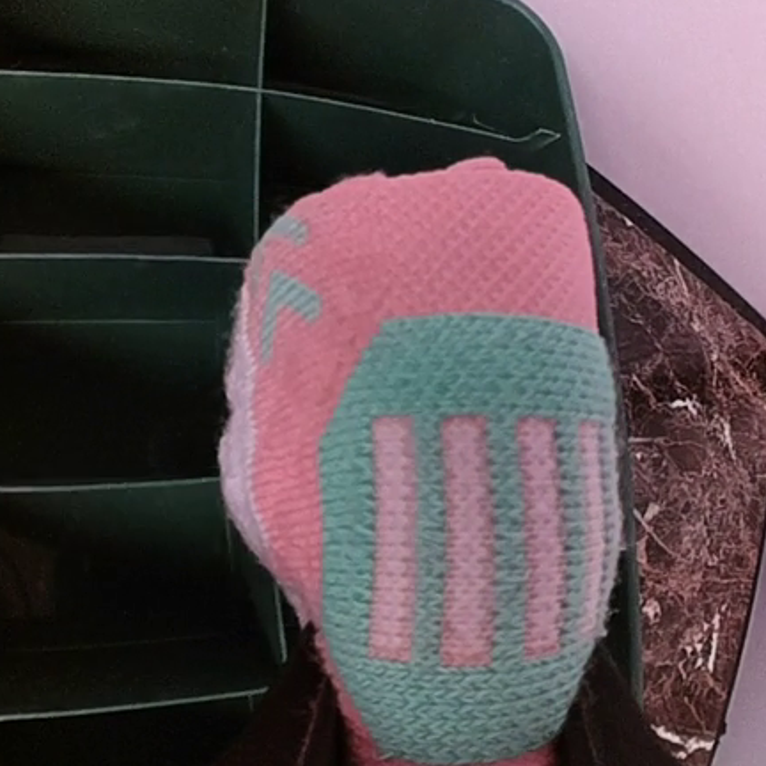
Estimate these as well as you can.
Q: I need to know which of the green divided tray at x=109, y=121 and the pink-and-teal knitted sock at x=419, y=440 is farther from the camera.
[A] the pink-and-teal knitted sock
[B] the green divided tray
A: B
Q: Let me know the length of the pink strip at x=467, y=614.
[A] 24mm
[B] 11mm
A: A
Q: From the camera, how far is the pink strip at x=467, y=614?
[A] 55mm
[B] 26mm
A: A
